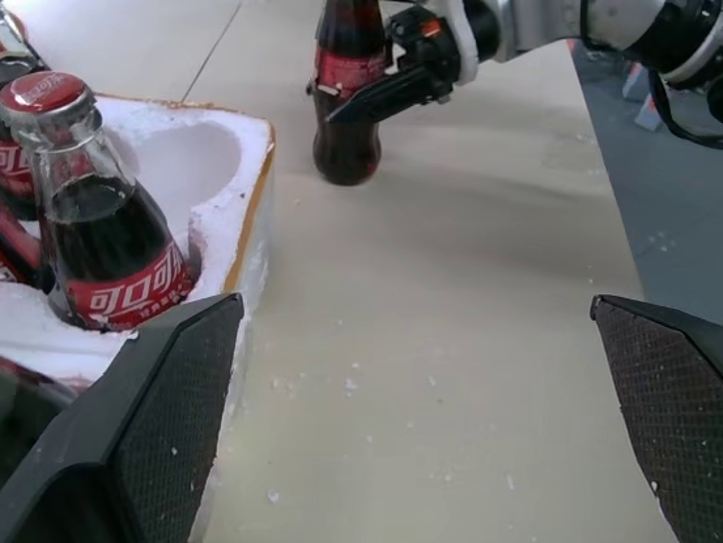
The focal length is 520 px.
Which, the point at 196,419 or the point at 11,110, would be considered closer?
the point at 196,419

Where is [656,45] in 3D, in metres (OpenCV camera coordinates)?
(0.212, -0.163, 0.363)

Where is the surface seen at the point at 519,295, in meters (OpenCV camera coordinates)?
(0.109, 0.016, 0.353)

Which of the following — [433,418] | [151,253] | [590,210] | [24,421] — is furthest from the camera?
[590,210]

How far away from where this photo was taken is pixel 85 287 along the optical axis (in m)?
0.209

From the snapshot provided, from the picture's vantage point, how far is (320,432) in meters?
0.283

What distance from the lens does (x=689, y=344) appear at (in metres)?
0.072

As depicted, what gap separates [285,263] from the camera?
0.358 m

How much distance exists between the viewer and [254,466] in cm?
27.0

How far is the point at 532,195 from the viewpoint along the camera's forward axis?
1.373 ft

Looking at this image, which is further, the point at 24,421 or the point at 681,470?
the point at 24,421

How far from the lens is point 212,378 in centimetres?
8.7

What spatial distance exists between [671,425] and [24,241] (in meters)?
0.245

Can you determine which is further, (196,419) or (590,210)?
(590,210)

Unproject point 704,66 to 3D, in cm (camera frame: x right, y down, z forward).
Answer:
(24.6, -14.8, 36.2)

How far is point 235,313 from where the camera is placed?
10.1cm

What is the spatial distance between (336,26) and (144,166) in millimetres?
149

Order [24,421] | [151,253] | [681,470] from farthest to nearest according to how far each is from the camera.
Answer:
[151,253]
[24,421]
[681,470]

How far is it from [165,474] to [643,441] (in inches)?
2.93

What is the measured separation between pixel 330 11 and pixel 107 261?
0.219m

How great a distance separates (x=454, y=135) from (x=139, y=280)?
33.0 cm

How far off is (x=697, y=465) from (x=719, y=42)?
39.6 cm

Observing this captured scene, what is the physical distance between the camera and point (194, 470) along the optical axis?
0.077 metres
